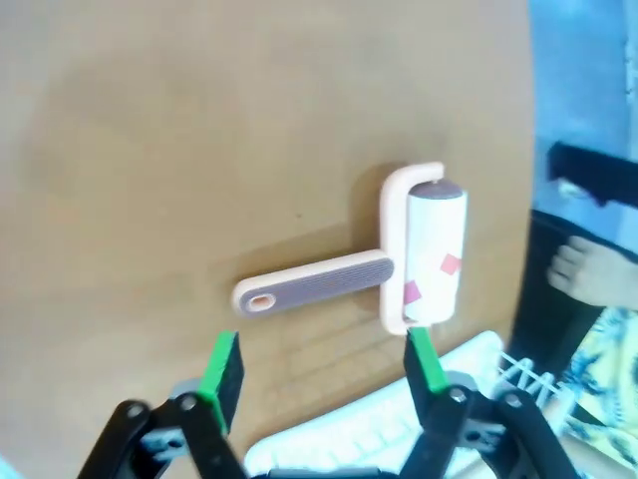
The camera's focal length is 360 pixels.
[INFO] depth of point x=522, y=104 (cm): 28
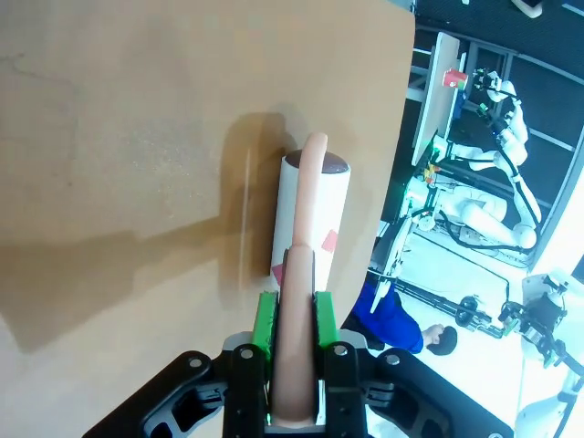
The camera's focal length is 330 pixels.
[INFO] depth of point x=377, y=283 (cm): 184
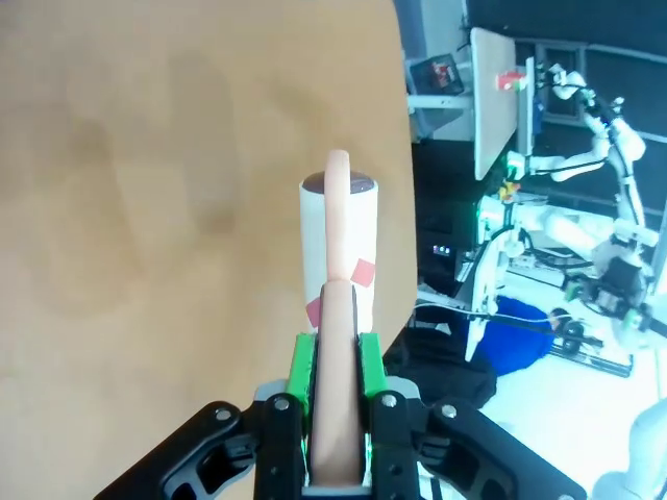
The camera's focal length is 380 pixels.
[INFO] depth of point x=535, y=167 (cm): 203
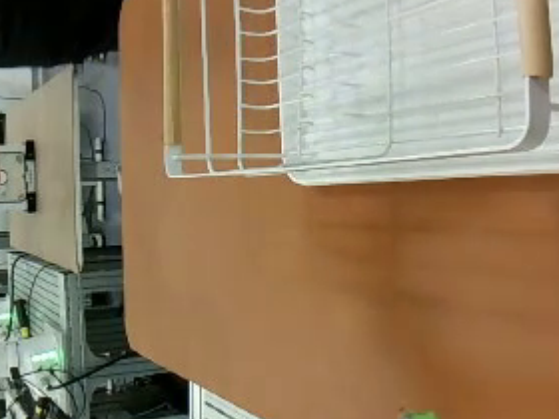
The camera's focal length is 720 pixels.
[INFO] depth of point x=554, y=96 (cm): 46
